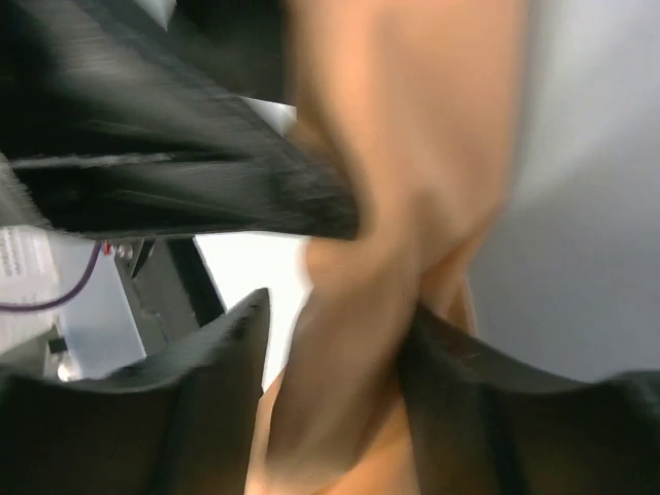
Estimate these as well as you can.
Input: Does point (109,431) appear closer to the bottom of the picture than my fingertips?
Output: yes
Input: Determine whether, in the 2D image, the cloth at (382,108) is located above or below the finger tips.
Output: above
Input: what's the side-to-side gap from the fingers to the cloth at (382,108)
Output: 1.2 cm to the right
